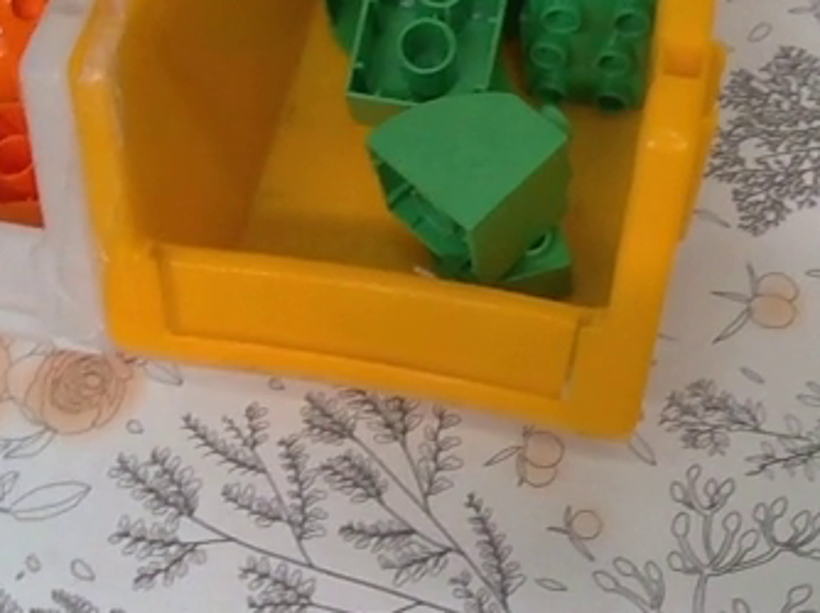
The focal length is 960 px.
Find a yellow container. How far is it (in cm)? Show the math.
Pixel: (224, 295)
Endpoints: (88, 11), (712, 104)
Size in the image = √((712 − 88)² + (104 − 11)²) = 631 px
Physical size ≈ 12.2 cm
Depth = focal length × physical size ÷ size in the image = 960 × 12.2 ÷ 631 = 18.6 cm
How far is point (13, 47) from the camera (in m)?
0.258
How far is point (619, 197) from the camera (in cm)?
24.6
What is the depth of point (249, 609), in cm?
22.3
